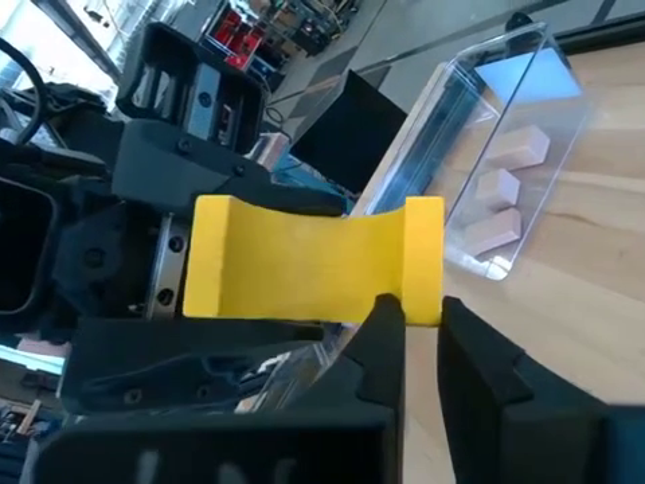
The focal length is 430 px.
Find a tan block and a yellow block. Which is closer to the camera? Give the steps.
Tan block: at (496, 230), depth ~ 43.1 cm
Yellow block: at (281, 266), depth ~ 11.9 cm
Comparison: 11.9 < 43.1
Closer to the camera: yellow block
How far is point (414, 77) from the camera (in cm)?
310.0
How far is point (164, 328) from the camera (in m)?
0.142
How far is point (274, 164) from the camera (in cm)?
176.8
